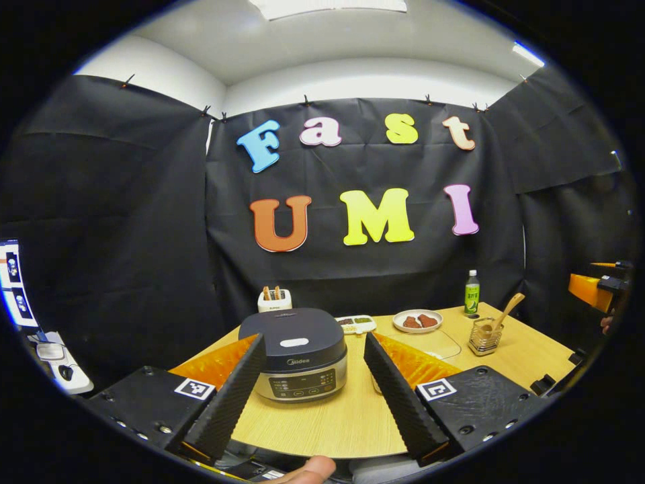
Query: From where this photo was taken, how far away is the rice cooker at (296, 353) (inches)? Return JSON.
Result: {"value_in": 11.5}
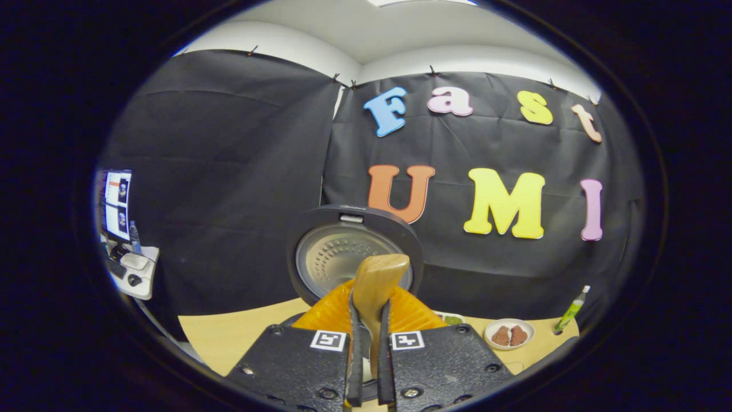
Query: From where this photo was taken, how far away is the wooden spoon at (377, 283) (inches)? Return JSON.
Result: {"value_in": 3.9}
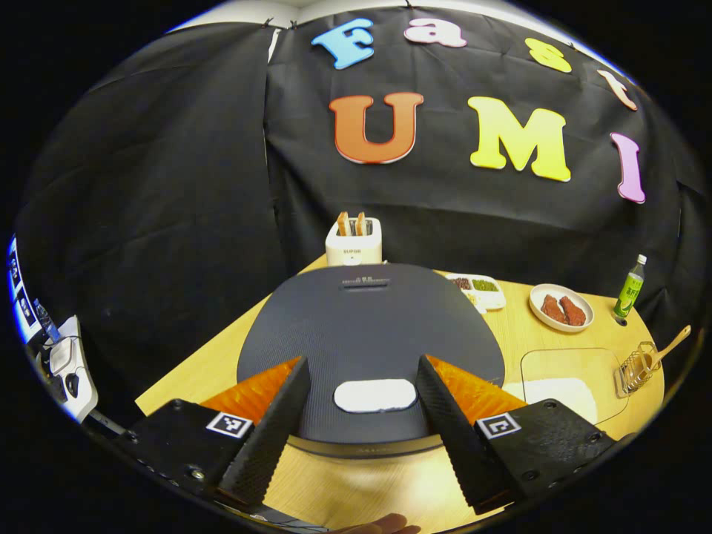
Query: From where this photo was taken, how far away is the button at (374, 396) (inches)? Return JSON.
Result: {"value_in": 4.9}
